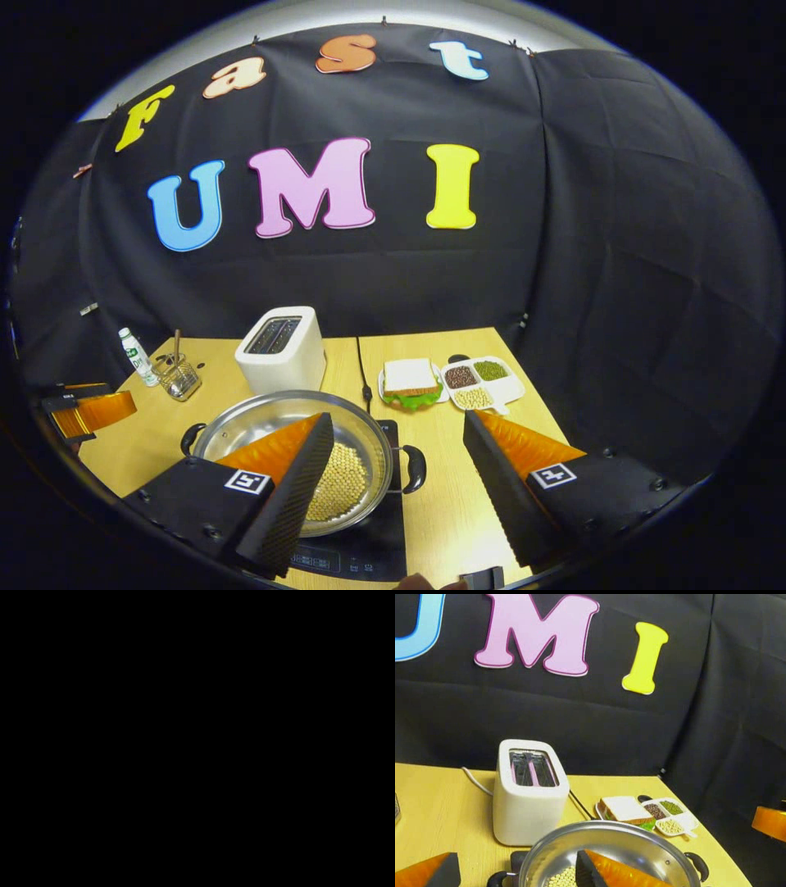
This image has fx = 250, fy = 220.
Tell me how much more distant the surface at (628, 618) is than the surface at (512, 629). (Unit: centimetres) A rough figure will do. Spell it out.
thirteen centimetres
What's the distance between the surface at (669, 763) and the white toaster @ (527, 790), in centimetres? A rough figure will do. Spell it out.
ninety centimetres
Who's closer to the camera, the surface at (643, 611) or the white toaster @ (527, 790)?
the white toaster @ (527, 790)
